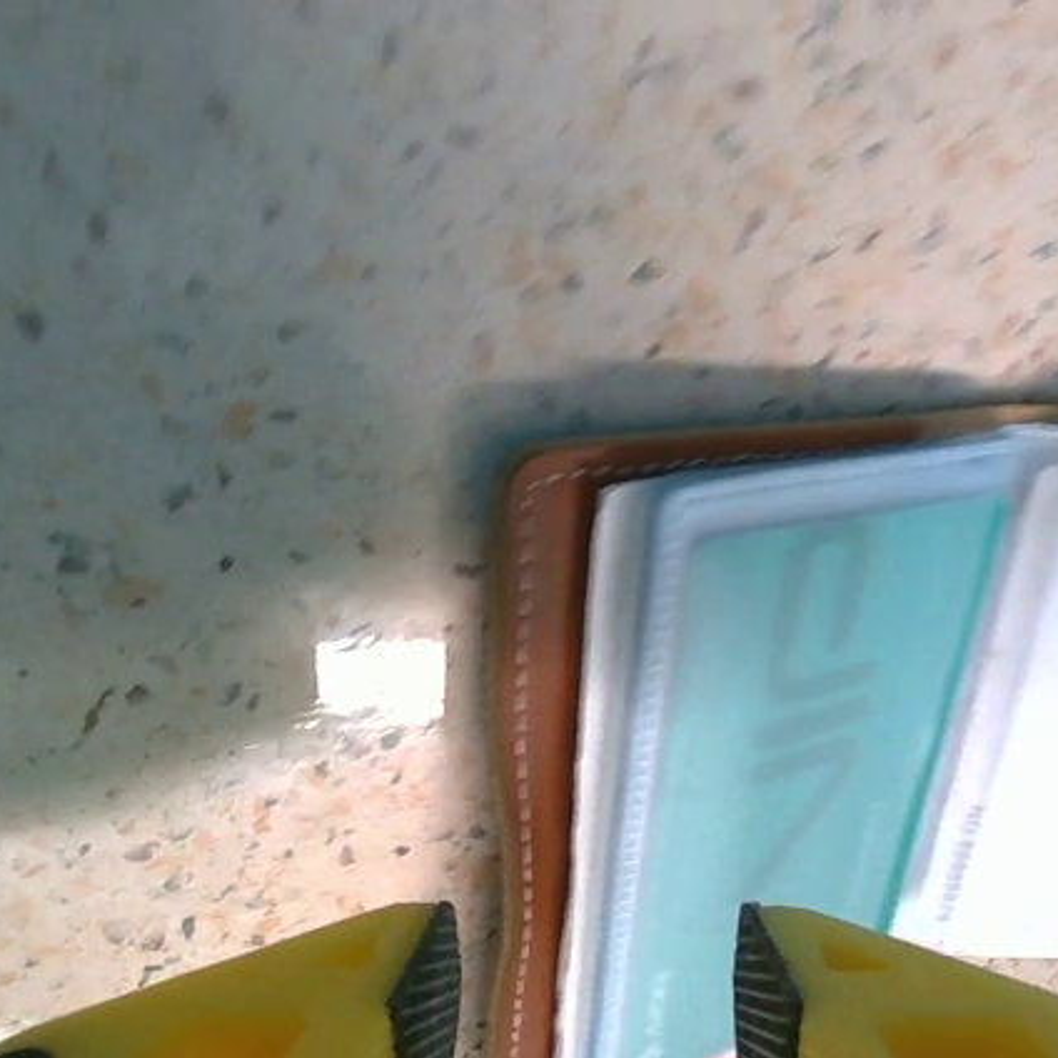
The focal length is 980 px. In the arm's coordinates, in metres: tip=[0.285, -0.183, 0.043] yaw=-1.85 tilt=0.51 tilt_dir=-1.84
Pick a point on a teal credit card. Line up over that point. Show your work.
Teal credit card: at (819, 642)
Going straight down, the gripper lands at: (491, 805)
Offset right in the image: about 0.042 m
Offset up in the image: about 0.013 m
Image right, in the arm's axes = (cos(yaw), sin(yaw)) = (cos(-1.85), sin(-1.85)) = (-0.276, -0.961)
Image up, in the arm's axes = (-sin(yaw), cos(yaw)) = (0.961, -0.276)
Move = offset right * image right + offset up * image up = 0.042 * (-0.276, -0.961) + 0.013 * (0.961, -0.276) = (0.001, -0.044) m
New position = tip + move = (0.285, -0.183) + (0.001, -0.044) = (0.286, -0.227) m
Length of the move = sqrt(0.001^2 + (-0.044)^2) = 0.044 m
Lined up already (within 0.02 m)? 0.044 >= 0.02, so no
